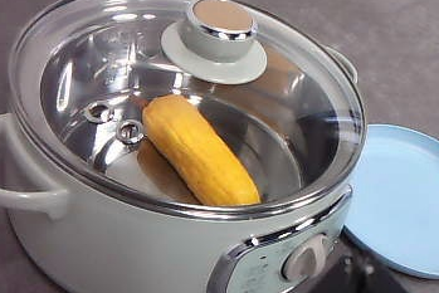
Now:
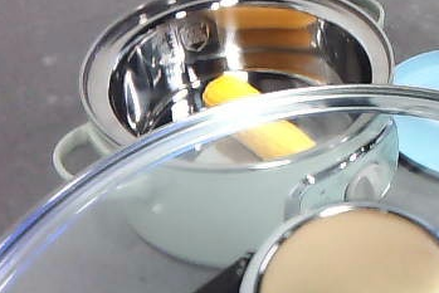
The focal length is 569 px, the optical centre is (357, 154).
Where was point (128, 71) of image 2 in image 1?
[71, 59]
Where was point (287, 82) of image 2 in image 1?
[239, 119]
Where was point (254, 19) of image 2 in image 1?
hidden
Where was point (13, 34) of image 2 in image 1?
out of view
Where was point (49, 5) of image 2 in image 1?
out of view
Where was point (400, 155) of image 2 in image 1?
[336, 224]
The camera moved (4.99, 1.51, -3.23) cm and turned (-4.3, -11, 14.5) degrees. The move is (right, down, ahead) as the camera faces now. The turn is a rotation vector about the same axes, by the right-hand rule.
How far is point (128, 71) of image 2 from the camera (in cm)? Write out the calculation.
In image 1: (71, 59)
Lens distortion: small
Corrected for the turn = (71, 59) rotated by (4.3, 11, -14.5) degrees = (176, 81)
Disparity in x = 176 - 128 = 48 px
Pixels from centre = 176 - 357 = -181 px
Depth = (focal length × move right - pixels from centre × move ahead) / disparity = (569 × 4.99 - (-181) × (-3.23)) / 48 = (2839.31 - 584.63) / 48 = 2254.68 / 48 = 47.0 cm
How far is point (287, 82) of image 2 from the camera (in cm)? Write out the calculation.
In image 1: (239, 119)
Lens distortion: small
Corrected for the turn = (239, 119) rotated by (4.3, 11, -14.5) degrees = (338, 94)
Disparity in x = 338 - 287 = 51 px
Pixels from centre = 338 - 357 = -19 px
Depth = (focal length × move right - pixels from centre × move ahead) / disparity = (569 × 4.99 - (-19) × (-3.23)) / 51 = (2839.31 - 61.37) / 51 = 2777.94 / 51 = 54.5 cm
